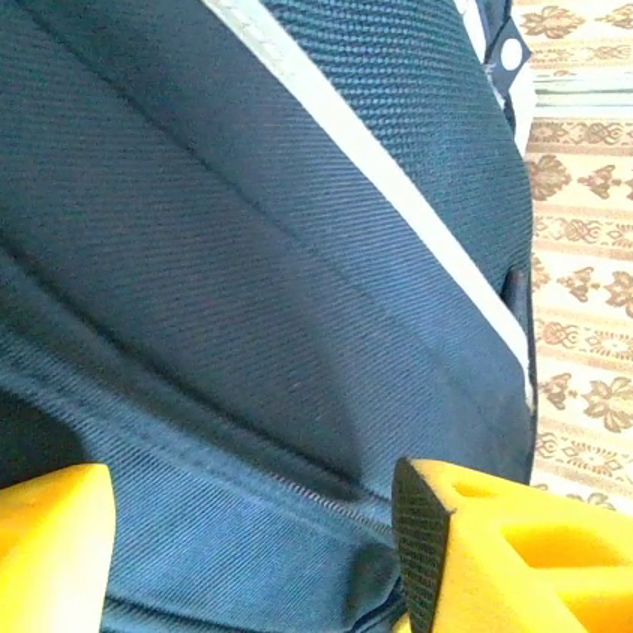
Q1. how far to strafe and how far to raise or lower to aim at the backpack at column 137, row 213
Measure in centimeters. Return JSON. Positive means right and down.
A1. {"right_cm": -2, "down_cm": -4}

